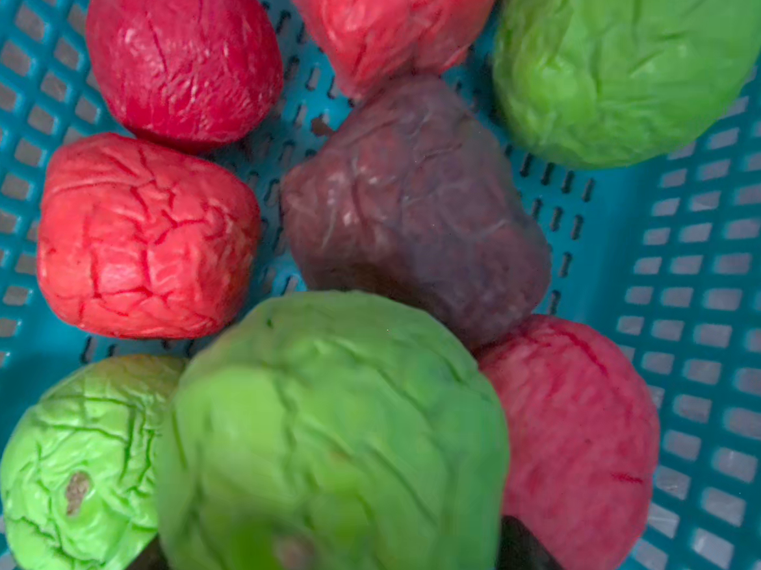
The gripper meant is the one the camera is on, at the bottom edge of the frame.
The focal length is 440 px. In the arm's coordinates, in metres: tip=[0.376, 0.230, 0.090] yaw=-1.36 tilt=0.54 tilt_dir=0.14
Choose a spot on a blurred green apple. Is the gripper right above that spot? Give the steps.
Blurred green apple: pixel (326, 471)
Where the gripper would land: (346, 544)
Error right in the image ≈ -0.004 m
Error up in the image ≈ 0.024 m
Image right, in the arm's axes = (cos(yaw), sin(yaw)) = (cos(-1.36), sin(-1.36)) = (0.209, -0.978)
Image up, in the arm's axes = (-sin(yaw), cos(yaw)) = (0.978, 0.209)
Move = error right × image right + error up × image up = -0.004 × (0.209, -0.978) + 0.024 × (0.978, 0.209) = (0.023, 0.009) m
Target = tip + move = (0.376, 0.230) + (0.023, 0.009) = (0.399, 0.239) m
Length of the move = √(0.023² + 0.009²) = 0.025 m
Lined up (within 0.02 m)? 0.025 ≥ 0.02, so no
